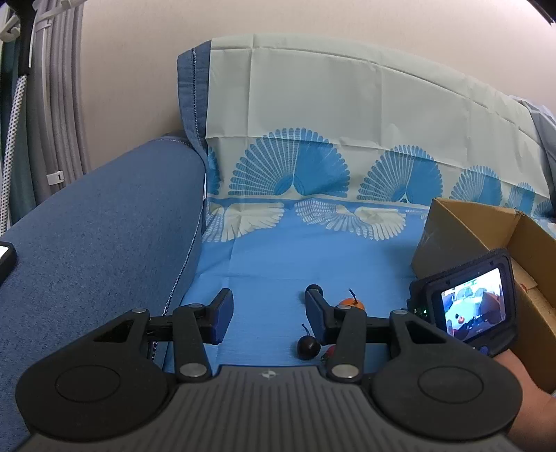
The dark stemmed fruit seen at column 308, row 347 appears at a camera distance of 262 mm.
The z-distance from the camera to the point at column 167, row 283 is 289 mm.
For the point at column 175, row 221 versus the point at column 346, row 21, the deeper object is the point at column 346, row 21.
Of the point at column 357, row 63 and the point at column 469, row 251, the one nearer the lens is the point at column 469, row 251.
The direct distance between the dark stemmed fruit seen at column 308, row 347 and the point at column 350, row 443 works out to 242 mm.
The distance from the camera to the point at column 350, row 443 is 37 mm.
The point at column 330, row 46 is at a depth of 480 mm.
